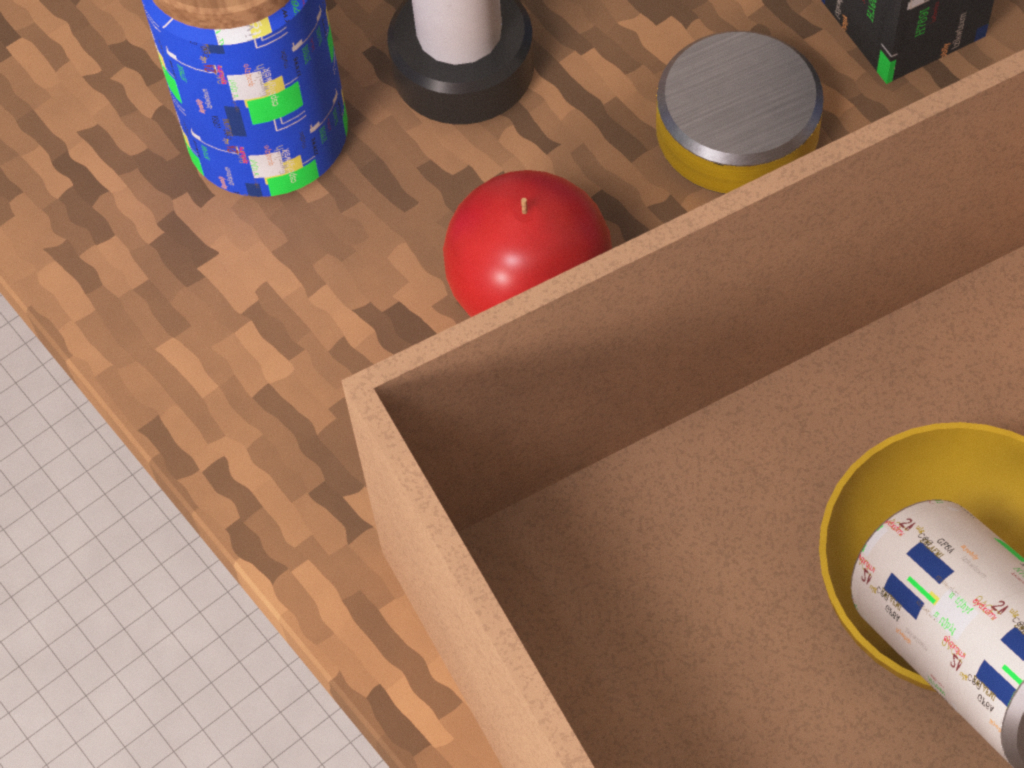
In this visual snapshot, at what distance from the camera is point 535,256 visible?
1.002m

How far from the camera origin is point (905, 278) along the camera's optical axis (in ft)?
3.389

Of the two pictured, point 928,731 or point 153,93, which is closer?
point 928,731

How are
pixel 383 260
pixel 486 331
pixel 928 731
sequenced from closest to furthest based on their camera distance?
pixel 486 331, pixel 928 731, pixel 383 260

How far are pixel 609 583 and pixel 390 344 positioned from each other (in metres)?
0.170

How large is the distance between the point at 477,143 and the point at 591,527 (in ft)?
0.760

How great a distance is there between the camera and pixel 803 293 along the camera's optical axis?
0.989 metres

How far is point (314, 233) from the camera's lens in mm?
1099

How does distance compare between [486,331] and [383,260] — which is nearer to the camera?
[486,331]

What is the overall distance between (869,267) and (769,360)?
6.8 centimetres

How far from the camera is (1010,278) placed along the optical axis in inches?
41.90

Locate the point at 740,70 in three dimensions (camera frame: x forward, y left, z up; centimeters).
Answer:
(109.3, -11.7, 16.1)

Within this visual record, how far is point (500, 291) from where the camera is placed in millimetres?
1009

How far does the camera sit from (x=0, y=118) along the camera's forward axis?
114.3 centimetres

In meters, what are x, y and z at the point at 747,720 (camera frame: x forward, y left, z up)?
(0.960, -0.106, -0.152)

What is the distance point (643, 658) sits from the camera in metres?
0.976

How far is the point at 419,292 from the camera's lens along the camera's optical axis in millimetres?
1079

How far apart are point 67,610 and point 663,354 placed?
3.917 ft

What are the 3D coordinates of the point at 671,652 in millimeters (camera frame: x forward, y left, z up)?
(977, -73, -123)

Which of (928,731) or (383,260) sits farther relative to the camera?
(383,260)

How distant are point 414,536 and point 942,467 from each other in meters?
0.269

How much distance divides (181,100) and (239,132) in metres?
0.033

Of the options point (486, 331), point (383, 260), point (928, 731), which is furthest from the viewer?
point (383, 260)
